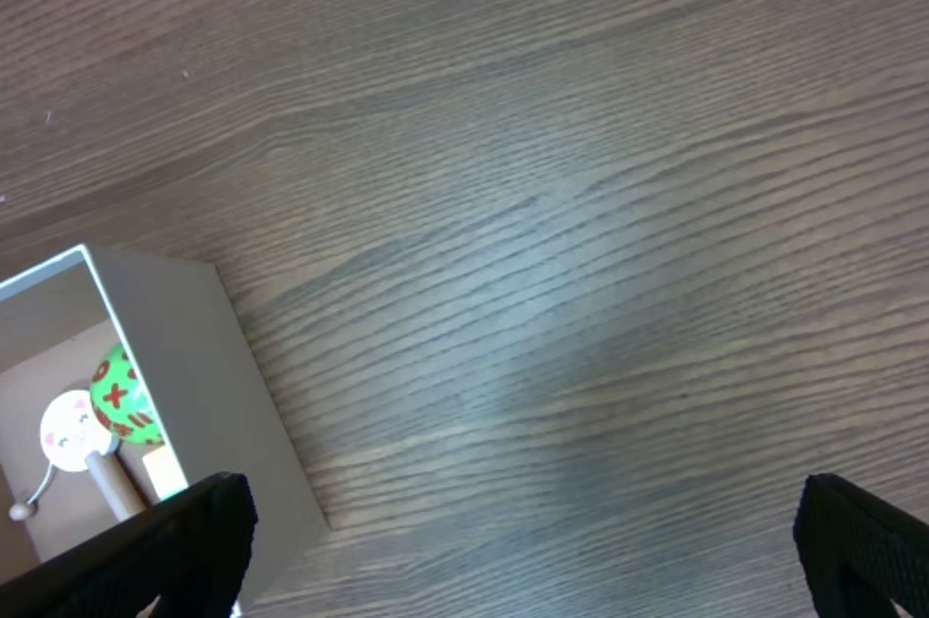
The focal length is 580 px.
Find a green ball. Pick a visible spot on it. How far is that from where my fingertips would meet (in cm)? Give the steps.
Where the fingertips would meet: at (514, 508), depth ≈ 9.5 cm
Green ball: at (122, 406), depth ≈ 29.8 cm
Ahead = object depth - fingertip depth = 29.8 - 9.5 = 20.3 cm
Right of the fingertips ≈ -20.6 cm
Down from the fingertips ≈ 2.3 cm
Straight-line distance = √(ahead² + right² + down²) = √(20.3² + (-20.6)² + 2.3²) = 29.0 cm
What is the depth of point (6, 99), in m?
0.384
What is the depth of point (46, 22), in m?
0.383
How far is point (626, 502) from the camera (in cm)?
34.3
